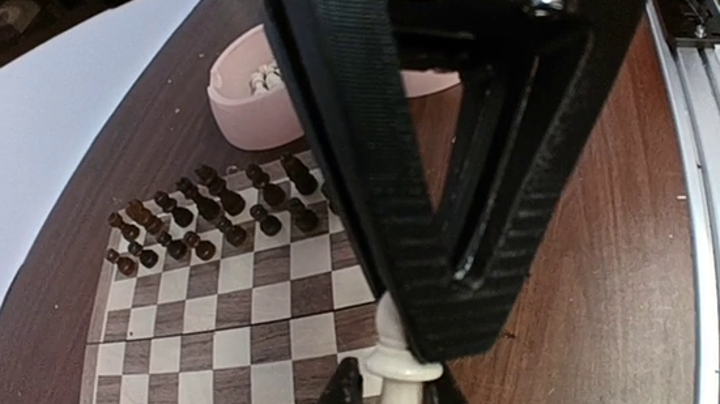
Am I, at my fingertips, closer than 29 centimeters to the chessboard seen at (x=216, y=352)?
Yes

